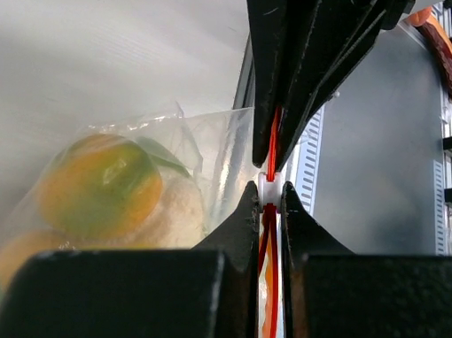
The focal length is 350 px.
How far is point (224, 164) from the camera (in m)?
0.417
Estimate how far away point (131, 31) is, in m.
0.380
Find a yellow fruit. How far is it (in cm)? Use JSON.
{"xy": [100, 188], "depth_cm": 29.8}
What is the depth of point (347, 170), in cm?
55.5
